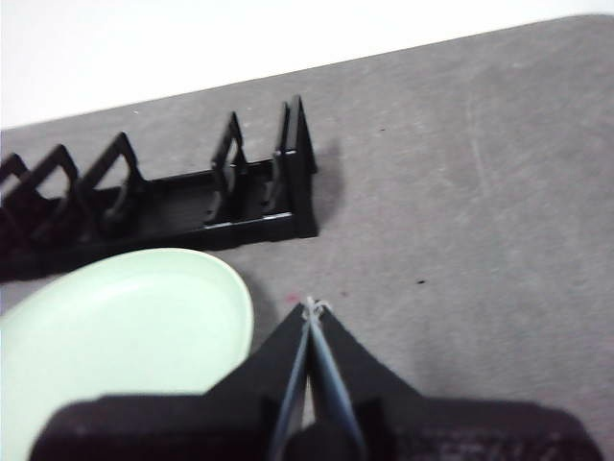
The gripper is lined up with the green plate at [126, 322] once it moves 5 inches left and 4 inches down.
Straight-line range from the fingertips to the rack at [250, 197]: 11 inches.
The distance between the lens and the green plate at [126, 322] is 12 inches.
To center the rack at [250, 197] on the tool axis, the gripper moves 2 inches left and 2 inches down.
